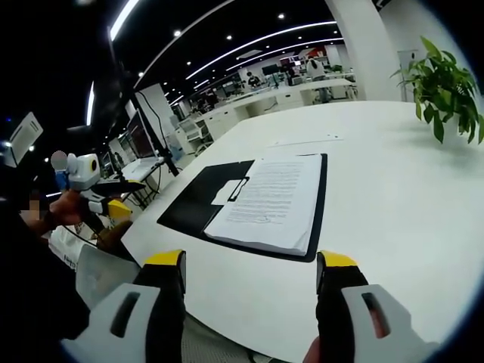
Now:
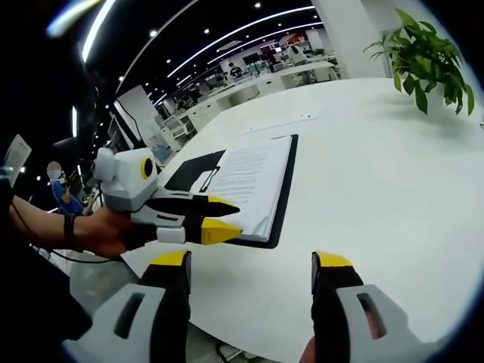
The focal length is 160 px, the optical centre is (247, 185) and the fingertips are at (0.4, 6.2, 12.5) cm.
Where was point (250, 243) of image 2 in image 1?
[288, 256]
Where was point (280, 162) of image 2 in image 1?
[314, 180]
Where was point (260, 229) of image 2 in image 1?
[300, 244]
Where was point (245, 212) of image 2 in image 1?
[284, 226]
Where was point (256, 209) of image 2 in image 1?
[295, 224]
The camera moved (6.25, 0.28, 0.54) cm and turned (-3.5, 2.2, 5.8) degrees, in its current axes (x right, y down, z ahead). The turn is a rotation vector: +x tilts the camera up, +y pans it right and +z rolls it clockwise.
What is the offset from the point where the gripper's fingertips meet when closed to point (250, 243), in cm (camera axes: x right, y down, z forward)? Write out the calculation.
In image 1: (288, 256)
Lens distortion: too large to triangulate
Estimated depth: about 23.8 cm
Right of the camera: about 0.4 cm
Down from the camera: about 9.0 cm
Offset = (right, down, depth) - fingertips = (0.4, 9.0, 23.8) - (0.4, 6.2, 12.5) = (0.0, 2.8, 11.3) cm
Would the fingertips close on that exact spot? no
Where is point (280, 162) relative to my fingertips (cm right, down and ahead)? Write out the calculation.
In image 1: (314, 180)
Lens distortion: too large to triangulate
Estimated depth: about 33.5 cm
Right of the camera = (x - centre x) * depth / focal length = (280 - 247) * 33.5 / 160 = 6.9 cm
Down from the camera = (y - centre y) * depth / focal length = (162 - 185) * 33.5 / 160 = -4.8 cm
Offset = (right, down, depth) - fingertips = (6.9, -4.8, 33.5) - (0.4, 6.2, 12.5) = (6.5, -11.0, 21.0) cm
Would the fingertips close on that exact spot? no
